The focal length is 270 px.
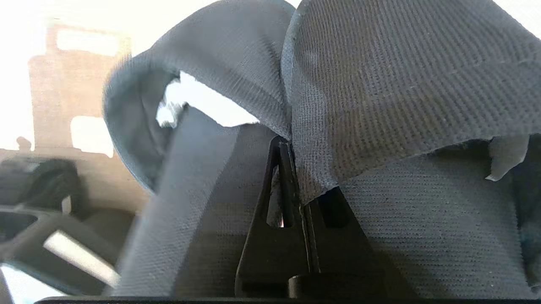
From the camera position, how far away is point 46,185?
1.258 feet

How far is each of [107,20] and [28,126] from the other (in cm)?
22.2

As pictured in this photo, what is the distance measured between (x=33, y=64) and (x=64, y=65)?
44 mm

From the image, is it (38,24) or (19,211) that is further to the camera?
(38,24)

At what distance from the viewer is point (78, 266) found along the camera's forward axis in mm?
280

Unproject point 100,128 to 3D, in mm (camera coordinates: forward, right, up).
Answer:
(441, -279, 39)

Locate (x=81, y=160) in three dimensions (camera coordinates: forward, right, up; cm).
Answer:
(45.7, -32.2, -1.3)

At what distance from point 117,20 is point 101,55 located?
0.059m

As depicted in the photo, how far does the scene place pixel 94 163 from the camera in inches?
18.13

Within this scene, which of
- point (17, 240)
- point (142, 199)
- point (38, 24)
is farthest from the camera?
point (142, 199)

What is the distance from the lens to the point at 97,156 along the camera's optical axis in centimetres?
45.7

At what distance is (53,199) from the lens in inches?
15.52

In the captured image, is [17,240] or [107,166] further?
[107,166]

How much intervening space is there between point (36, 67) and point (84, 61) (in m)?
0.073

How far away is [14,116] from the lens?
429 mm

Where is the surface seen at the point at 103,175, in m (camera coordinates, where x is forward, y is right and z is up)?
(0.468, -0.291, -0.039)

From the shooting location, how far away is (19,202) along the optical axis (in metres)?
0.346

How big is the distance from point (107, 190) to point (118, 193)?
19 millimetres

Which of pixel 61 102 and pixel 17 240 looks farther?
pixel 61 102

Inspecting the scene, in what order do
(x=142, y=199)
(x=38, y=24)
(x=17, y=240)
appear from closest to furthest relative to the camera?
(x=17, y=240)
(x=38, y=24)
(x=142, y=199)

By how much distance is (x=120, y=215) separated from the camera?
473 millimetres

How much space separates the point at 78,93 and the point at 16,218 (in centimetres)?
21.1

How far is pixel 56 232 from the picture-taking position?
28.1 cm
